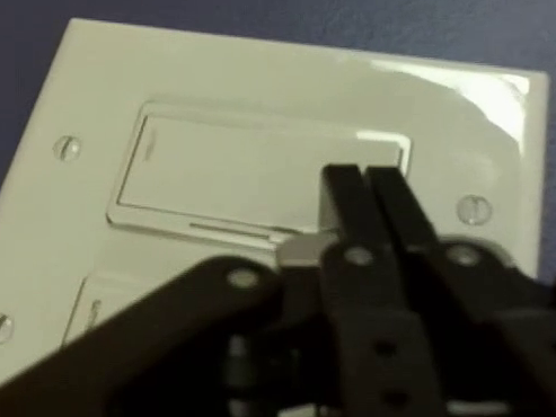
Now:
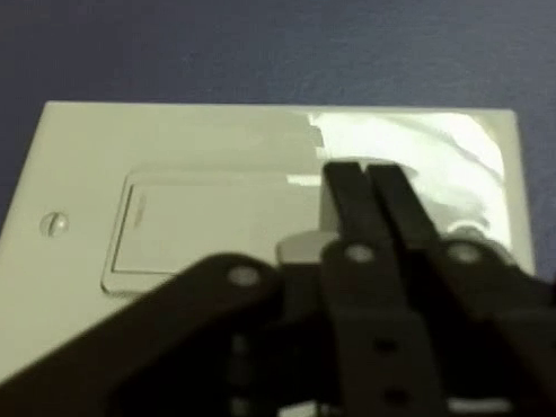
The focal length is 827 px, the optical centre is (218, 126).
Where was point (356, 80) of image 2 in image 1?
[387, 23]
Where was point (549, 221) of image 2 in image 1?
out of view
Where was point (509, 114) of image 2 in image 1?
[541, 77]
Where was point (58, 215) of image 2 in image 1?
[71, 140]
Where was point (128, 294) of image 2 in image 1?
[130, 232]
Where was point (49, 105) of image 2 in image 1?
[73, 22]
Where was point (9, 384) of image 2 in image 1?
on the gripper
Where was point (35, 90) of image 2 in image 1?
[60, 4]
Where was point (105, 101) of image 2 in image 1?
[128, 23]
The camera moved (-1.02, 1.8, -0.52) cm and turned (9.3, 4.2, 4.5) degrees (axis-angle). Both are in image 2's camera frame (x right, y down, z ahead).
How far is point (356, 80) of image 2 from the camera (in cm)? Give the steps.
Match in image 1: (387, 23)
Lens distortion: small
Corrected for the turn = (387, 23) rotated by (-9.3, -4.2, -4.5) degrees = (320, 148)
Disparity in y = 148 - 80 = 68 px
Pixels from centre = 148 - 126 = 22 px
Depth = (focal length × move down - pixels from centre × move ahead) / disparity = (827 × 1.8 - 22 × (-0.52)) / 68 = (1488.6 - (-11.44)) / 68 = 1500.04 / 68 = 22.1 cm
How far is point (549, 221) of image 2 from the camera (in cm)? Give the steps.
Match in image 1: out of view, so can't triangulate
Estimated depth ≈ 18.6 cm
